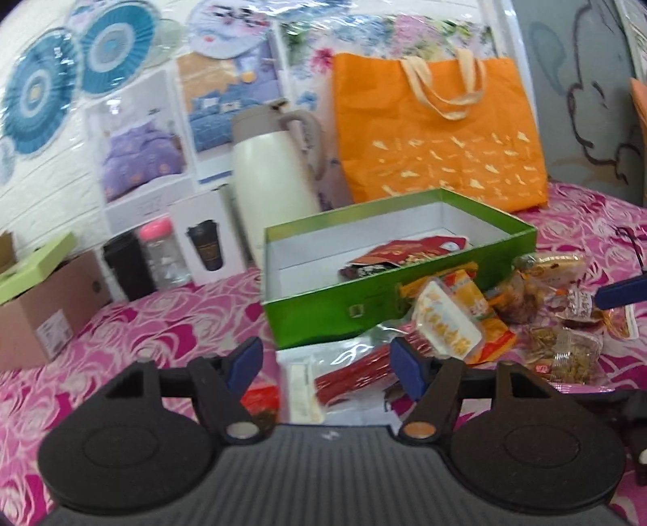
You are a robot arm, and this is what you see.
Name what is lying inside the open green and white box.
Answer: A red and dark packet is lying inside the box.
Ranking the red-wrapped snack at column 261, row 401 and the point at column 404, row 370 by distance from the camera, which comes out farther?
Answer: The more distant is the red-wrapped snack at column 261, row 401.
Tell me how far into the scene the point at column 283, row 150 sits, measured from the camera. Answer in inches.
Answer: Depth: 16.6 inches.
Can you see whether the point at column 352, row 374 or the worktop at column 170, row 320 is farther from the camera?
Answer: The worktop.
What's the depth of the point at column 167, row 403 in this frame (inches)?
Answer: It's about 8.8 inches away.
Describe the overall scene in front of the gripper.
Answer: A table with a pink rose-patterned cover holds an open box, packaged snacks, a pale jug and several smaller containers. A large bag stands at the back, and pictures and round paper fans decorate the white brick wall. The black gripper reaches in from the bottom of the view.
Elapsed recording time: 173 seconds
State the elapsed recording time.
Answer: The elapsed recording time is 173 seconds.
